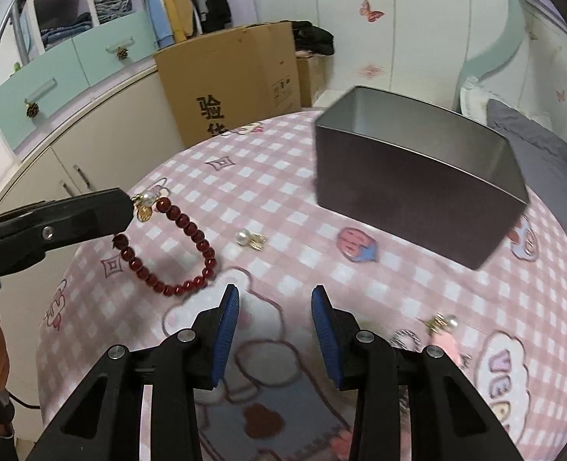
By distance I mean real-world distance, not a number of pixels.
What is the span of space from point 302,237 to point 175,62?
838mm

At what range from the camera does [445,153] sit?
0.170 meters

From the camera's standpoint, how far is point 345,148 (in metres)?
0.131

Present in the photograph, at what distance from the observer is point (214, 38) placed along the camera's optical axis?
518 millimetres

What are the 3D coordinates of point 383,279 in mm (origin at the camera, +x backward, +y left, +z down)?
(-137, -61, 30)

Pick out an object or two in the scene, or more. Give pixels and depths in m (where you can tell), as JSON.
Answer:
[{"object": "tin box", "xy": [422, 181], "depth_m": 0.115}, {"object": "pearl earring", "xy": [249, 238], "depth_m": 0.167}, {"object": "bracelet", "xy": [174, 247]}, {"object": "table", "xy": [294, 227], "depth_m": 0.169}]

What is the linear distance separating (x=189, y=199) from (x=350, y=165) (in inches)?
5.49

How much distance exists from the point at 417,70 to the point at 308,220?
127.6 centimetres

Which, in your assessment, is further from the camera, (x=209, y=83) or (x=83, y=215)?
(x=209, y=83)

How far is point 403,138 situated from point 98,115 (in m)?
0.863

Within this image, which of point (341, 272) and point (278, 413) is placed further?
point (341, 272)

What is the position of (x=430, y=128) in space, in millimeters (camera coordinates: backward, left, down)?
(-163, -126, -86)

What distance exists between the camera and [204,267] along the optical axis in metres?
0.155

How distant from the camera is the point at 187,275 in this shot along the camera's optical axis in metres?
0.152

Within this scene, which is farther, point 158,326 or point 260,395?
point 158,326

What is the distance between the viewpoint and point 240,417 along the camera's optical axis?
0.094m

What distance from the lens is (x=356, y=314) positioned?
12.5cm

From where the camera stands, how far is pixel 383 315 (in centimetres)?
12.2
